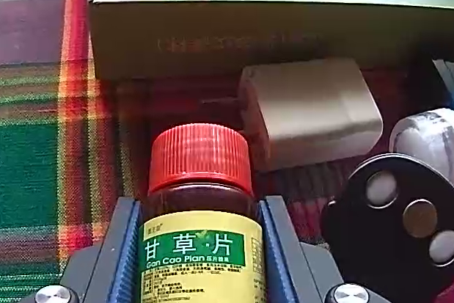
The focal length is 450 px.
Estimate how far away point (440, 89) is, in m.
0.15
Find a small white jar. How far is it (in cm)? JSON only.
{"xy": [433, 139], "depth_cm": 12.8}
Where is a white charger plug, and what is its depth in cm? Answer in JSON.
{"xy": [308, 117], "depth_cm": 13.4}
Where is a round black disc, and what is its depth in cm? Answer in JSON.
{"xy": [407, 227], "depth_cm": 11.5}
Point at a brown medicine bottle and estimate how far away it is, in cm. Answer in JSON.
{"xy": [202, 249], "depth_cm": 9.3}
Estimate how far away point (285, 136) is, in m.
0.13
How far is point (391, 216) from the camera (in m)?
0.12
